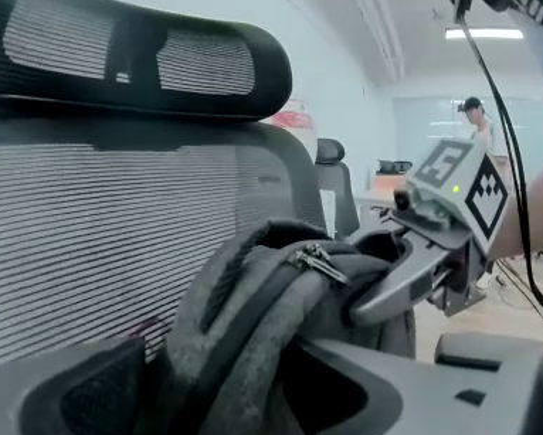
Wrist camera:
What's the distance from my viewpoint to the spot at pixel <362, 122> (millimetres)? 2488 millimetres, roughly.
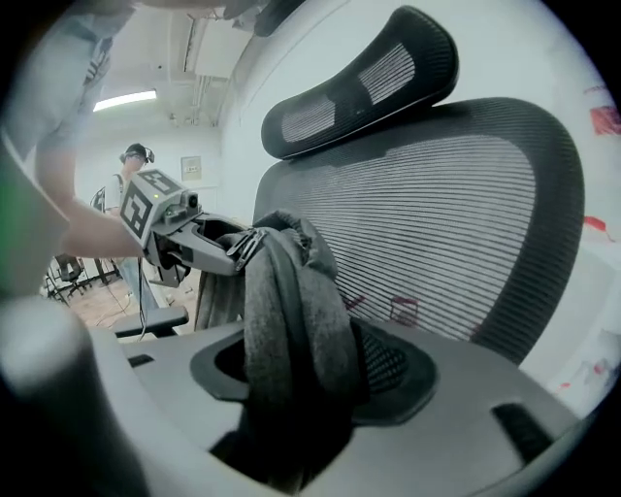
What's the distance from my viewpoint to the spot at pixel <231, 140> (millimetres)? 1833 millimetres, roughly.
